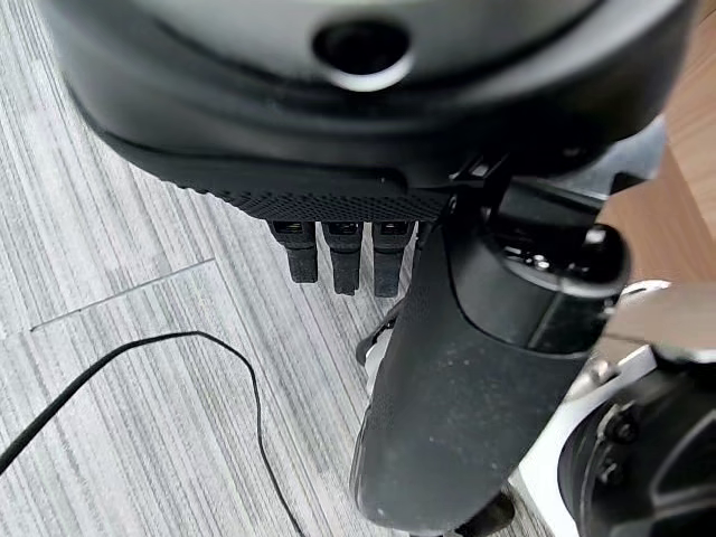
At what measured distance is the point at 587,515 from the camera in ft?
0.425

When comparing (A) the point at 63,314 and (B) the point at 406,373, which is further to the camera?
(A) the point at 63,314

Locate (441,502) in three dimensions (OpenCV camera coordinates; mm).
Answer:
(19, 64, 98)

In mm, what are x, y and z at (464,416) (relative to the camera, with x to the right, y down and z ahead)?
(19, 29, 73)

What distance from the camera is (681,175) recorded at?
14.64 inches

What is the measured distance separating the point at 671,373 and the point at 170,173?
0.190m

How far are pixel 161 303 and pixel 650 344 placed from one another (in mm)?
638

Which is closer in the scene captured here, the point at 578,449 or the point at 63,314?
the point at 578,449

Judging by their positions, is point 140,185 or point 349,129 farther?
point 140,185

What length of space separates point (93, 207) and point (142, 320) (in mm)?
211

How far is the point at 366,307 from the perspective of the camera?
616 mm

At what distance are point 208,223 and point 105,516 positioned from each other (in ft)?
1.607

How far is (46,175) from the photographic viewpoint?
0.569 meters

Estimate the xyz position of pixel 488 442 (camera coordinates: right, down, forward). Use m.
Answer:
(0.026, 0.037, 0.077)

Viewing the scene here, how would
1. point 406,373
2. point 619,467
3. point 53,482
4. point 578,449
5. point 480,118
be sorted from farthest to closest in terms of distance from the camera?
point 53,482, point 578,449, point 619,467, point 406,373, point 480,118

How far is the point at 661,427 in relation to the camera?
0.120 meters

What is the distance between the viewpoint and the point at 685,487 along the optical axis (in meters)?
0.101

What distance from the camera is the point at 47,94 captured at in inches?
23.01

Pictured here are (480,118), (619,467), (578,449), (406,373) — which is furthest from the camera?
(578,449)

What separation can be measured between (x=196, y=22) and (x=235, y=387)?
23.97 inches

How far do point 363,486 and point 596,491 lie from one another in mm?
89

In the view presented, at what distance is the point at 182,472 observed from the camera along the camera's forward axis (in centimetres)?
54.3

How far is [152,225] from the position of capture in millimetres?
583
